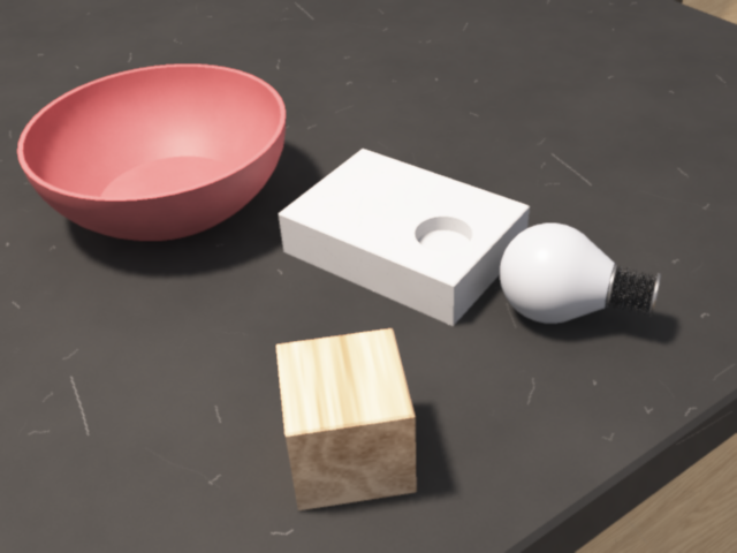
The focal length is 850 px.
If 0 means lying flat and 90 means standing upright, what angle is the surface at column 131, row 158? 39 degrees
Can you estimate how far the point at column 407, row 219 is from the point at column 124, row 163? 6.1 in
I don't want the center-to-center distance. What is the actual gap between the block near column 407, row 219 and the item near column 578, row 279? 0.3 in
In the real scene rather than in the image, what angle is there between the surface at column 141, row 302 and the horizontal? 0 degrees
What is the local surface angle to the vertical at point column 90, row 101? 11 degrees
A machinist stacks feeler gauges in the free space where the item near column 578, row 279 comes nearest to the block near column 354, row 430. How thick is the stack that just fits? 2.3 in
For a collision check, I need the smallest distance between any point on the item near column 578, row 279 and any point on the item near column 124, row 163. 4.2 in
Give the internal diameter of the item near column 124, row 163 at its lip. 4.4 in
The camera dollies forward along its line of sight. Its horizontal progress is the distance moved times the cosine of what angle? 40 degrees
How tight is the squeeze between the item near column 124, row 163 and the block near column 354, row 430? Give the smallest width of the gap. 3.6 in
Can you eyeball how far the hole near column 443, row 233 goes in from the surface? 0.3 in
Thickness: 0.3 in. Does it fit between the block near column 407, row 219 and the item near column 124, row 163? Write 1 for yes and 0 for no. 1
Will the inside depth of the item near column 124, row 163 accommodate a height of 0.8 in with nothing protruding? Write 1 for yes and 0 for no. 1
